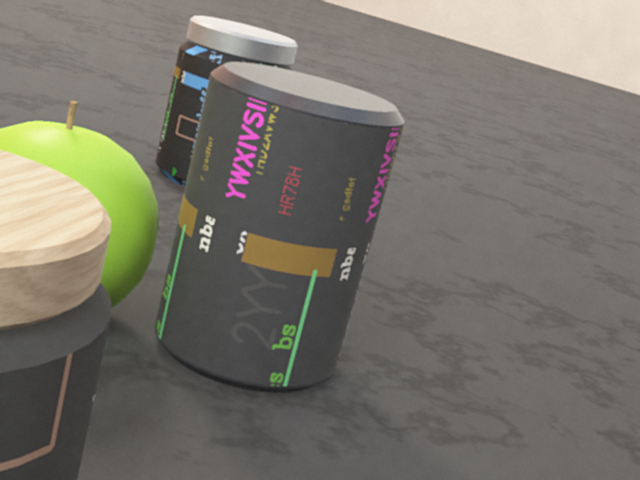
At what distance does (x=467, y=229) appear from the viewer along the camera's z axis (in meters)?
0.70

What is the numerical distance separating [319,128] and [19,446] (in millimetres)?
181

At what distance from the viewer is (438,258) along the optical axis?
1.987 ft

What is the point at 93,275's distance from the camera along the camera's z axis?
190 mm

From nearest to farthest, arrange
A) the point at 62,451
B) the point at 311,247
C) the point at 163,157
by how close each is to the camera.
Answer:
the point at 62,451 < the point at 311,247 < the point at 163,157

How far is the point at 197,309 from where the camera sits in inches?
14.11

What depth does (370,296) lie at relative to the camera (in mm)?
503

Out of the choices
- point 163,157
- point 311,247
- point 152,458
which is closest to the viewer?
point 152,458

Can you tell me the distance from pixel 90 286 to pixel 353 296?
0.20m

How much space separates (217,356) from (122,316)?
0.06m

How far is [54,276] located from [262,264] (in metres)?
0.17

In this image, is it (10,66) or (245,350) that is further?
(10,66)

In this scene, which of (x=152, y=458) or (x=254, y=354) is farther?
(x=254, y=354)

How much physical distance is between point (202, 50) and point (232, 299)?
0.921 feet

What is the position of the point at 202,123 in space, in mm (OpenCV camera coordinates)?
(-43, -42, 358)

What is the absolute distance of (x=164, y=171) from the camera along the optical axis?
0.62 m

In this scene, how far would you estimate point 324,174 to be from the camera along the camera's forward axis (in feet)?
1.11

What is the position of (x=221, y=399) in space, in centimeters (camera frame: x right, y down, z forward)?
(-3.5, 5.7, 35.2)

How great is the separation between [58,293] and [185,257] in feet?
0.60

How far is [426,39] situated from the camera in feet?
9.17

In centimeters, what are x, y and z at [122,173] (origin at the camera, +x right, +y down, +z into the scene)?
(-7.1, -2.4, 35.7)

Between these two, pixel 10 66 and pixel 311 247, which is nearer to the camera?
pixel 311 247

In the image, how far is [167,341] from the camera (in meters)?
0.37
